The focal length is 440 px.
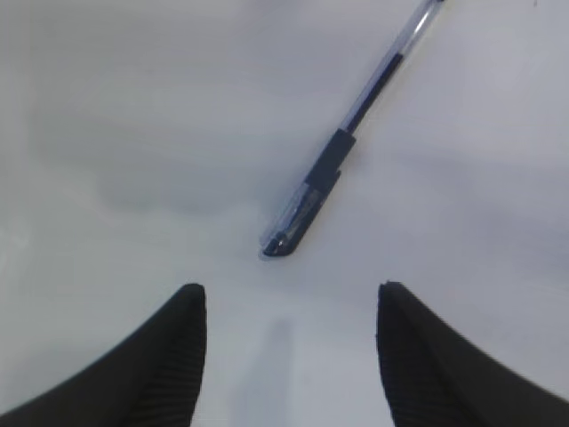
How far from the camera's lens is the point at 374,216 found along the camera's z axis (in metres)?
0.205

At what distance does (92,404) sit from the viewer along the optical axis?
67 millimetres

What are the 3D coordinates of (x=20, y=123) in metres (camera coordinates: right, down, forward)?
(-0.136, -0.039, 0.227)

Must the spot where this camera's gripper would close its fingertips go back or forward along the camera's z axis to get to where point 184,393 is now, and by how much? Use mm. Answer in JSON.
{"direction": "back", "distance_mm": 23}

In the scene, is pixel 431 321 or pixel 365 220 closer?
pixel 431 321

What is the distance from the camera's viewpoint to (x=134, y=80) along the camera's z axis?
22.0 centimetres

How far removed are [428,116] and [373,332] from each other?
103mm

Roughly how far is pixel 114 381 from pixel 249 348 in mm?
144

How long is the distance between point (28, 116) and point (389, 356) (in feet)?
0.700

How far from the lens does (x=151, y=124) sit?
8.61 inches

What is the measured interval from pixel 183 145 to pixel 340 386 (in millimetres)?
137

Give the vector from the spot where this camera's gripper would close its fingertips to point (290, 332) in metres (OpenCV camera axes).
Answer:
(0.000, 0.032, 0.088)

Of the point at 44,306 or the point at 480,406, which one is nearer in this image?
the point at 480,406

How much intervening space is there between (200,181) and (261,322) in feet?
0.244

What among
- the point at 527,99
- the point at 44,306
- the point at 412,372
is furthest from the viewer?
the point at 44,306

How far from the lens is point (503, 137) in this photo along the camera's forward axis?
19.9 centimetres

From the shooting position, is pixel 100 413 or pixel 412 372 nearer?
pixel 100 413

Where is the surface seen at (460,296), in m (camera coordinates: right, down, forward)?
(0.080, 0.044, 0.199)

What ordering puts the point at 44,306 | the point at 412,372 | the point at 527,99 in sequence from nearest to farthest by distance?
the point at 412,372 → the point at 527,99 → the point at 44,306

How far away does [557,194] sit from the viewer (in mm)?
196

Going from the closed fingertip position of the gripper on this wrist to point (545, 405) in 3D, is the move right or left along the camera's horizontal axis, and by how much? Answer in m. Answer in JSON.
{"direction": "right", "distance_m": 0.036}

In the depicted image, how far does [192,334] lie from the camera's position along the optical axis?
0.102 m

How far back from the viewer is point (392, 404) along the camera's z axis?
10.8 cm

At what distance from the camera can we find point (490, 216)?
7.83 inches

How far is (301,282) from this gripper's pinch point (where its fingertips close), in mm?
88

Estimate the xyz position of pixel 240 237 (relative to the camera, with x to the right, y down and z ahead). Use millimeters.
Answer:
(-22, 19, 212)

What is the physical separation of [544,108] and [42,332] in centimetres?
26.4
